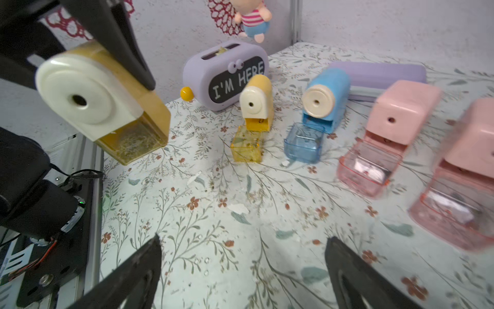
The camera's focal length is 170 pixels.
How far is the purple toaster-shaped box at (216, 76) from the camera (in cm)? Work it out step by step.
True size ≈ 17.6 cm
Edge pixels: (194, 96), (254, 44)
Size in the image = sqrt((254 - 194)^2 + (96 - 44)^2) = 79 px
Distance = focal length * true size / size in the image = 170 * 17.6 / 79 = 37.9 cm
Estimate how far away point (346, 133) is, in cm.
29.6
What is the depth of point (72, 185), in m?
0.306
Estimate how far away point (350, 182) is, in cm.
23.3
